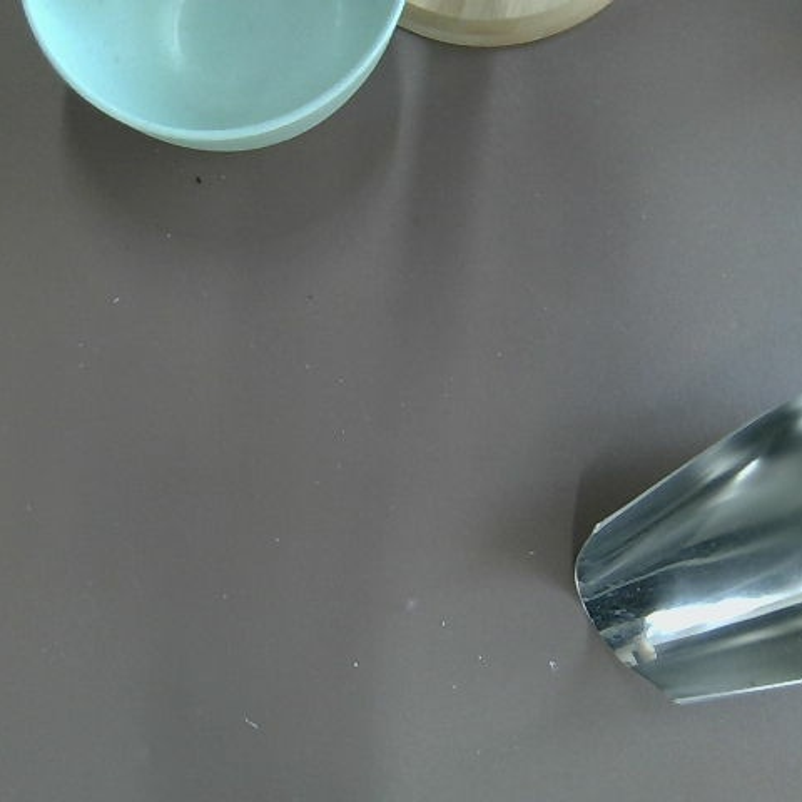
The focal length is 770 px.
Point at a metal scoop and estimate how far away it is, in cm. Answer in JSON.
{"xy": [739, 577], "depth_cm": 27.6}
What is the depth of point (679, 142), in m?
0.302
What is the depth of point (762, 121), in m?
0.300
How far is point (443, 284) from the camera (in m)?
0.305
